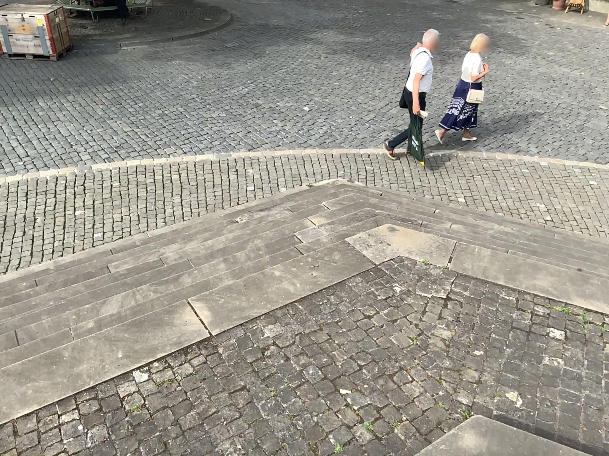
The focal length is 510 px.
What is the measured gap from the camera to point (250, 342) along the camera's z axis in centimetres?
275

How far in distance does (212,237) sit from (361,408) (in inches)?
106

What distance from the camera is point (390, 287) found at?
10.3ft

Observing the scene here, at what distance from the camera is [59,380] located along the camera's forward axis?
8.21ft

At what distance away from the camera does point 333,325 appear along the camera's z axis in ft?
9.39

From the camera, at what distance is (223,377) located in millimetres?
2551

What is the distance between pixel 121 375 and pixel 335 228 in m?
2.14

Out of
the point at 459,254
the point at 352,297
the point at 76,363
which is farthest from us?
the point at 459,254

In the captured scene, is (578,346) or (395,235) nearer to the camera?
(578,346)

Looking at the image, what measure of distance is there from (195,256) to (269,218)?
3.40 ft

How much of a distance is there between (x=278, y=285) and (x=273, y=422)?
3.22 ft

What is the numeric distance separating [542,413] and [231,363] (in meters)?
1.51

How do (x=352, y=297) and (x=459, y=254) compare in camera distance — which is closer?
(x=352, y=297)

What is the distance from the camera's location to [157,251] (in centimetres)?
472

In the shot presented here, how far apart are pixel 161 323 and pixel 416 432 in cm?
148

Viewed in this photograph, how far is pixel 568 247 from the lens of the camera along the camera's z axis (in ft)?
13.6

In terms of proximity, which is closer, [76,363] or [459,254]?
[76,363]

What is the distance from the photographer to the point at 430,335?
2.80 m

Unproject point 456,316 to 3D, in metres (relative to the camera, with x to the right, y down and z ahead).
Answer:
(0.90, 0.50, 2.93)

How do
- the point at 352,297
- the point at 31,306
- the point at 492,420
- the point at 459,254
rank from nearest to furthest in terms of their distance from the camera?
1. the point at 492,420
2. the point at 352,297
3. the point at 459,254
4. the point at 31,306

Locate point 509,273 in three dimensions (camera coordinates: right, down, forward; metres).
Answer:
(1.33, 0.28, 3.23)

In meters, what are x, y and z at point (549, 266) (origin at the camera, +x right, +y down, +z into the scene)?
(1.66, 0.25, 3.40)

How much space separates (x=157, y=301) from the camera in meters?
3.25
